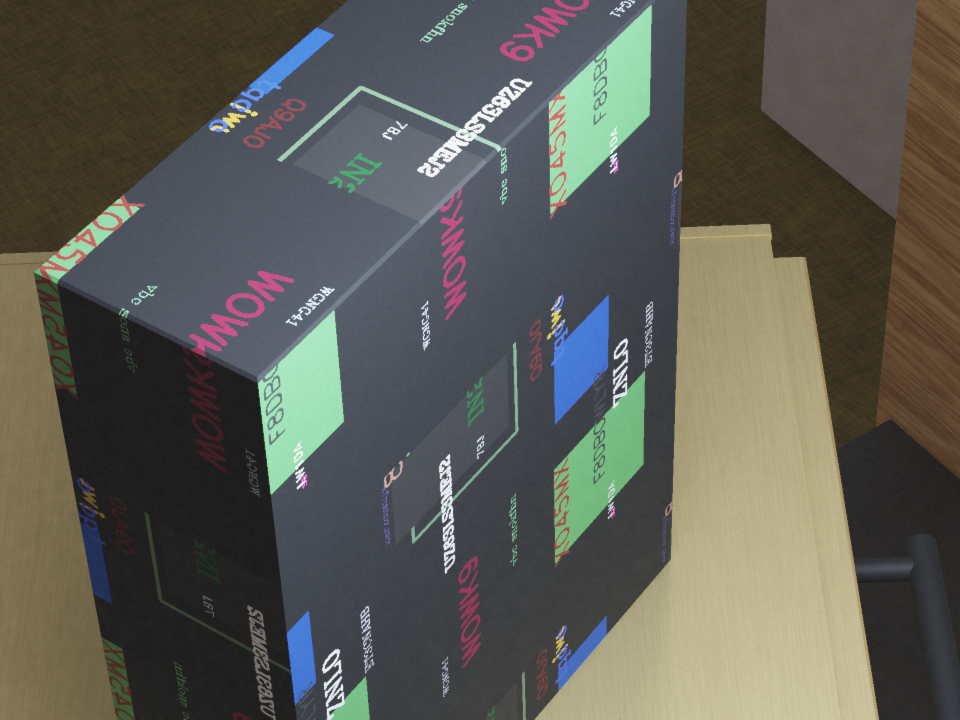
Looking at this photo, what's the depth of the spot at 377,653 in centimeters? A rough figure will do. Number only.
72
How far would I have to move to get from the spot at 954,593 to the spot at 377,653 in a straight line in centimeters? A rough figure will do. Number only.
88
what depth is the spot at 115,101 at
Answer in centimeters. A rough figure will do. Number only.
309
Looking at this photo, what's the depth of the spot at 842,416 in centimeters? A rough figure will do. Number only.
273
How far is the spot at 87,675 from me, looking through this camera in centimeters? A rough figure will do. Number only.
84
What's the distance from my viewpoint to the spot at 626,660 in centimeters? A rough figure will do. Number only.
84
